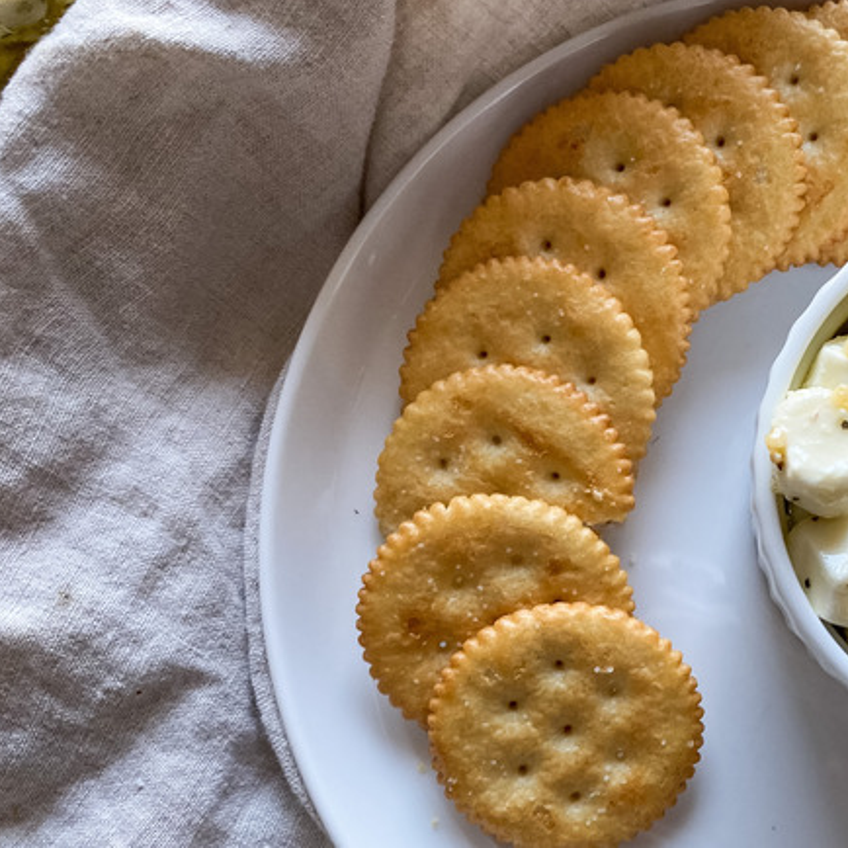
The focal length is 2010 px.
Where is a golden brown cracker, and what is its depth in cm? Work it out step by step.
Position in the image: (471, 583)
Edge pixels: (360, 637), (591, 530)
Apparent size = √((591 - 360)² + (637 - 530)²) = 255 px
Physical size ≈ 4.4 cm
Depth = focal length · physical size / apparent size = 2010 · 4.4 / 255 = 34.7 cm
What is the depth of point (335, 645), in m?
0.360
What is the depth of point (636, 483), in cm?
36.5
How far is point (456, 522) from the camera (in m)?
0.348
